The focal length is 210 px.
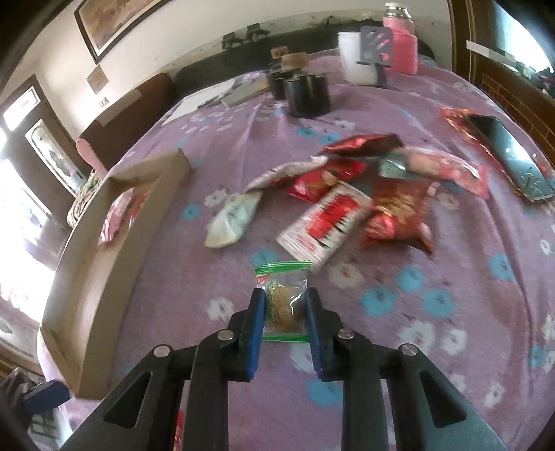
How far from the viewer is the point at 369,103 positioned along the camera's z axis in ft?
0.756

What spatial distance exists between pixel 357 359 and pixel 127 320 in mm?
198

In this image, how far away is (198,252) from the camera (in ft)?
0.567

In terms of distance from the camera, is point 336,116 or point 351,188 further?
point 336,116

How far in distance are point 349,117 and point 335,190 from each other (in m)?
0.140

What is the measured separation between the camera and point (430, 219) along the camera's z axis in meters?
0.134

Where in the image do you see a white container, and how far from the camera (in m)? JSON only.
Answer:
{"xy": [353, 61], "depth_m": 0.254}

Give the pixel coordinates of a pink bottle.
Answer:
[401, 45]

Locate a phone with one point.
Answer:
(510, 156)

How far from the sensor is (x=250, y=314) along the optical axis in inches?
3.69

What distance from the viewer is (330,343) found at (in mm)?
73

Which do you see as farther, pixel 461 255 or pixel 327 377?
pixel 461 255

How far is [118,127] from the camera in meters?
0.941

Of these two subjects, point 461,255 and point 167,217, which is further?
point 167,217

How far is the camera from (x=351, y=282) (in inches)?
5.03

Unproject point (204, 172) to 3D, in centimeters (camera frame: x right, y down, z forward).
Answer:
(-9.6, -8.0, 23.8)

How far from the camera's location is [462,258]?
11.1 centimetres

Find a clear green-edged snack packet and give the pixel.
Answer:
[284,298]

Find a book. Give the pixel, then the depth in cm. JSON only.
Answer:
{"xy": [195, 100], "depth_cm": 47.5}

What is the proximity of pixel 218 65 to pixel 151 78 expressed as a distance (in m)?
0.645

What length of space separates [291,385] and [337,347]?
0.054 meters

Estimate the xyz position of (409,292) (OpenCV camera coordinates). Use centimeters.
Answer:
(7.9, 3.4, 11.3)
